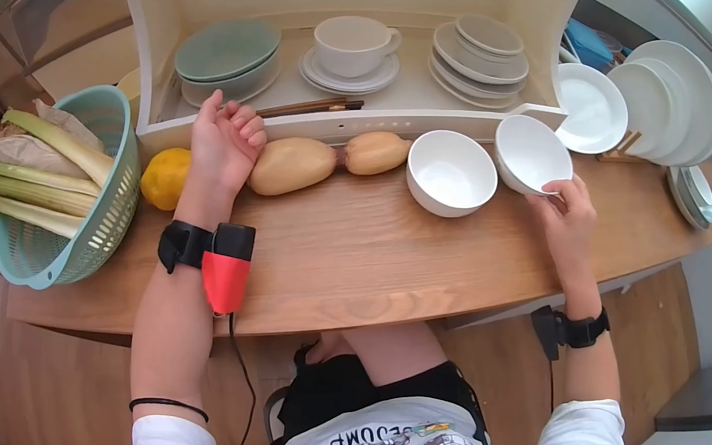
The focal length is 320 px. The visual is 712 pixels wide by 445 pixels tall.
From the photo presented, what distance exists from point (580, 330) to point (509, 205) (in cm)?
18.0

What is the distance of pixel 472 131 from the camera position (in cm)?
37.3

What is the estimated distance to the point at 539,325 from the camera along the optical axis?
0.333 metres

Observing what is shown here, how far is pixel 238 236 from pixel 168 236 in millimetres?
71

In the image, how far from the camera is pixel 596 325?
26.8 centimetres

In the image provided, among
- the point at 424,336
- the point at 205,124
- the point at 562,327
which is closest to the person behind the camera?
the point at 205,124

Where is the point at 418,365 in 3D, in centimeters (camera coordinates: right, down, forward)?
(10.0, 23.3, 47.5)

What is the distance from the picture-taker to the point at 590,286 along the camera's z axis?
0.903 feet

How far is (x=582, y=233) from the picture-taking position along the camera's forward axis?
27.6 centimetres

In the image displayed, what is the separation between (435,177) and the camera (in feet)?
1.214

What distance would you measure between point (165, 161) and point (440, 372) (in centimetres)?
70.6

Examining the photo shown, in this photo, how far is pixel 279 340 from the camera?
0.962 metres

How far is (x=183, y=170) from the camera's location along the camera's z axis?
289 millimetres

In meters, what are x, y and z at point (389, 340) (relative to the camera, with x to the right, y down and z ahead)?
(0.053, 0.195, 0.497)

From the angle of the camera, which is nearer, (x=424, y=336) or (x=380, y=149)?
(x=380, y=149)

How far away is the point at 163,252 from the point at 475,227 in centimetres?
33.0

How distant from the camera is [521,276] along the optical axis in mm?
332

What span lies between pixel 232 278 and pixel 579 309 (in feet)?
1.169

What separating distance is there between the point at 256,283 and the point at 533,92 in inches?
18.72

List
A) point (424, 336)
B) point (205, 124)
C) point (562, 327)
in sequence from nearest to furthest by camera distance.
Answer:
point (205, 124)
point (562, 327)
point (424, 336)

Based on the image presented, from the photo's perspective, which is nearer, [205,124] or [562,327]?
[205,124]

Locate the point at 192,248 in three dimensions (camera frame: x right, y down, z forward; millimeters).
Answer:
(-148, 22, 259)

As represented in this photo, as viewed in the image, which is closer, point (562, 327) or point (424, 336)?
point (562, 327)
